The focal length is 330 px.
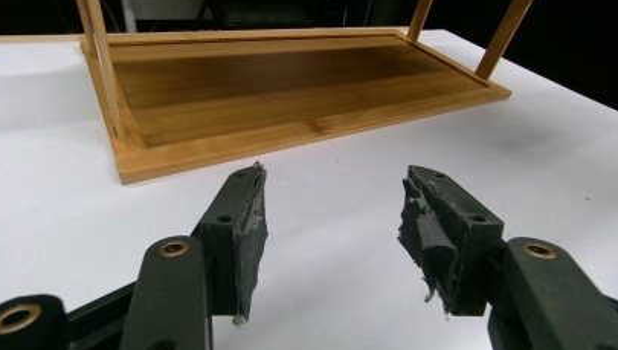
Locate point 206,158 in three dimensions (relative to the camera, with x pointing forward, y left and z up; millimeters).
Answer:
(234, 72, 12)

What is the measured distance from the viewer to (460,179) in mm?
280

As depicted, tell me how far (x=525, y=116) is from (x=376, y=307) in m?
0.356

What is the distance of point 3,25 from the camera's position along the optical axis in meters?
1.238

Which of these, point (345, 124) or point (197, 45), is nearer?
point (345, 124)

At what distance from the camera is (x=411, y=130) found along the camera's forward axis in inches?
12.98

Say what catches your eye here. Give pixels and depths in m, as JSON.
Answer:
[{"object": "bottom shelf", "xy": [275, 84], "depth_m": 0.341}]

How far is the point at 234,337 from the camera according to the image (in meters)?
0.153

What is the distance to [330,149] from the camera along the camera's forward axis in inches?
11.06

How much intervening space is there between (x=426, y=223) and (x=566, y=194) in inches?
11.26

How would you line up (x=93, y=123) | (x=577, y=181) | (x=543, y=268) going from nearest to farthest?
(x=543, y=268) < (x=93, y=123) < (x=577, y=181)

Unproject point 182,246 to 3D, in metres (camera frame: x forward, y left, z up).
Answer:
(0.070, 0.027, -0.015)

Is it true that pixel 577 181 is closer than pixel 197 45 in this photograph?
Yes

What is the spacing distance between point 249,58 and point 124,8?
53.53 inches

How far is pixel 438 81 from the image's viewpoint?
0.429 metres

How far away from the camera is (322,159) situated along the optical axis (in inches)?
10.56

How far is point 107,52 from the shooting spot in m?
0.191

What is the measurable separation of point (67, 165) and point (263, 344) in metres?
0.172
